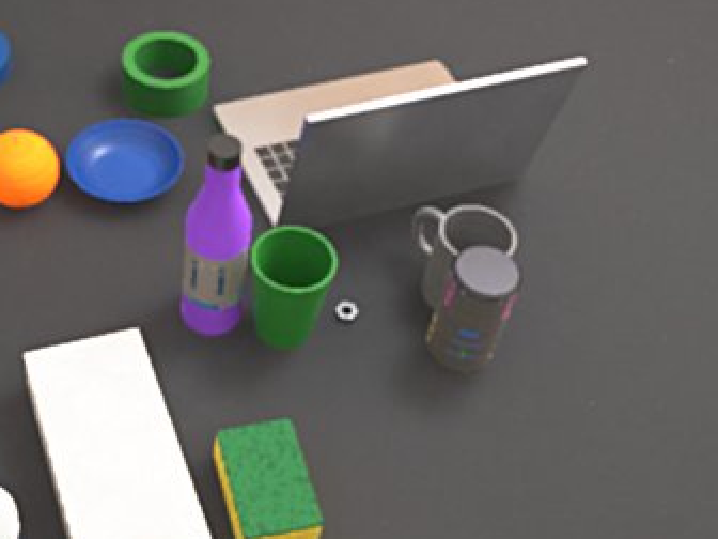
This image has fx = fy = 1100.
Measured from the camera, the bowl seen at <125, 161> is 1.21 m away.
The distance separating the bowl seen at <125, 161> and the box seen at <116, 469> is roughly 0.42 m.
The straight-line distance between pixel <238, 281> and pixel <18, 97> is 0.42 m.
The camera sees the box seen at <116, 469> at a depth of 0.91 m.
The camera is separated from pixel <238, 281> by 1.04 m.
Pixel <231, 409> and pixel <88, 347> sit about 0.15 m from each other.
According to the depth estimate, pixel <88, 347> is 0.99 m from the camera.
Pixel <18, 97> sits 1.26 m from the camera.
